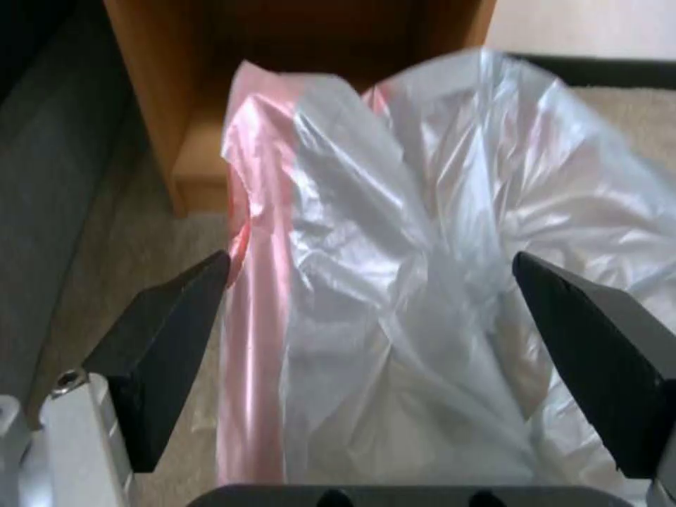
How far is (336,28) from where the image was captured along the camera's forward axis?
2.146ft

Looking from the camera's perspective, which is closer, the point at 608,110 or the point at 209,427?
the point at 209,427

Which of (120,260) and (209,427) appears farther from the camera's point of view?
(120,260)

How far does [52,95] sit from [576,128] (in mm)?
563

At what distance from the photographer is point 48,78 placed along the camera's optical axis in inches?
16.96

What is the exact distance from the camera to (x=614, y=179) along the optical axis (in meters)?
0.14

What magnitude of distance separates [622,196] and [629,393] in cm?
9.5

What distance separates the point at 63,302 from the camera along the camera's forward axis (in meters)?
0.46

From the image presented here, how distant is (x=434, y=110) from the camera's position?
0.16 metres

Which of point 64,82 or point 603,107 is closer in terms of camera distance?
point 64,82

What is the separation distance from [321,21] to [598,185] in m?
0.60

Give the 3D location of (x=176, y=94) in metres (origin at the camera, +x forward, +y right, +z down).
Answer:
(0.488, -0.230, -0.168)

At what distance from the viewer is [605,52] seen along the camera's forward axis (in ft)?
2.40

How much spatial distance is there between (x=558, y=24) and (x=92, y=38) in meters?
0.84

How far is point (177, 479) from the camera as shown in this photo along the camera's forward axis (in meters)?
0.38

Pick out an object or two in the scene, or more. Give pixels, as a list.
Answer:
- bag (394, 282)

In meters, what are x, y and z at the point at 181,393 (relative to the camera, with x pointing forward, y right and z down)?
(0.092, -0.042, 0.028)

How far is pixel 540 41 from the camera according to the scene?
71.9 cm
